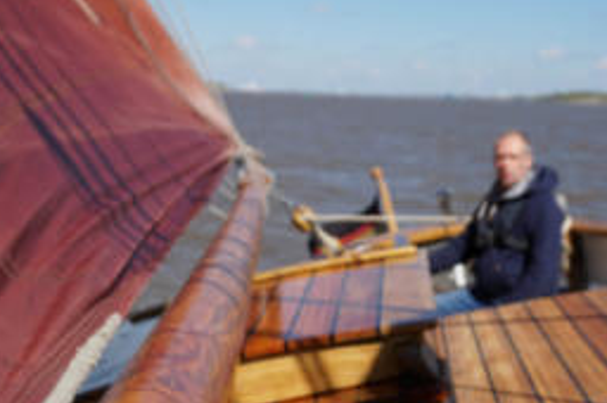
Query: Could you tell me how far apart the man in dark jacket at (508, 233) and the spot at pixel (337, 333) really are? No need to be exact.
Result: 1.7 m.
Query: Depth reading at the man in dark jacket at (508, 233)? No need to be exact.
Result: 4.7 m.
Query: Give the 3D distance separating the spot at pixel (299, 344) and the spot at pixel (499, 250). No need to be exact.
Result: 1.8 m.
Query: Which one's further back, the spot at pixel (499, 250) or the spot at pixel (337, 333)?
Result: The spot at pixel (499, 250).
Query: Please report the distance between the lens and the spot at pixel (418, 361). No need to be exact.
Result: 3.5 m.
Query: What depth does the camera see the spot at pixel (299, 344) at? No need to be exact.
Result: 3.4 m.
